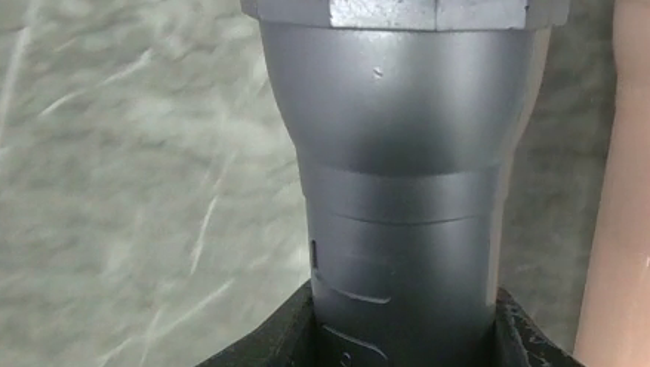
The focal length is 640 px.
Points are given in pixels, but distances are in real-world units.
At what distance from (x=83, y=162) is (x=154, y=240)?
3.5cm

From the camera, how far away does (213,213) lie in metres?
0.230

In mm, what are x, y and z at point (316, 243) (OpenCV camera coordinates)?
(-1, 11, 117)

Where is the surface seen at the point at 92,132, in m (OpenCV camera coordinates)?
(-0.076, -0.017, 0.233)

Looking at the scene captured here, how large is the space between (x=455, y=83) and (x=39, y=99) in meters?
0.181

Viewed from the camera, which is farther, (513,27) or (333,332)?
(333,332)

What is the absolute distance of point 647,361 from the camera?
6.98 inches

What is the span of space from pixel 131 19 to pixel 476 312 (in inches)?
6.13

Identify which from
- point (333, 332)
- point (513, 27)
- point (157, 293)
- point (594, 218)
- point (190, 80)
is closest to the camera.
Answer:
point (513, 27)

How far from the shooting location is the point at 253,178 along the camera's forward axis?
0.734ft

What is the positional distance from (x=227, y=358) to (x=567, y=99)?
0.457ft

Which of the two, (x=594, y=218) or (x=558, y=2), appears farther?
(x=594, y=218)

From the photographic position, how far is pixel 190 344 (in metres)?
0.248

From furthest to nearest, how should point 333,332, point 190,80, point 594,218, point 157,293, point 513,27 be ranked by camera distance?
point 157,293, point 190,80, point 594,218, point 333,332, point 513,27

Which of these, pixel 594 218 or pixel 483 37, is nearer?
pixel 483 37

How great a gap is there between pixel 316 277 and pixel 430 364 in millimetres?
27

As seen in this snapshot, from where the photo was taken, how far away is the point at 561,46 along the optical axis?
0.189 meters

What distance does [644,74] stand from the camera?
154 millimetres

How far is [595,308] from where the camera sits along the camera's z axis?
185 millimetres

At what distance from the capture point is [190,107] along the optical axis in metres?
0.222

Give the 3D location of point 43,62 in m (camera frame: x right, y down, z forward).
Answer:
(-0.090, -0.039, 0.230)

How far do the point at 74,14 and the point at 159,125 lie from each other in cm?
4.2

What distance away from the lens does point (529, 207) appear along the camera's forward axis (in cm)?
20.4
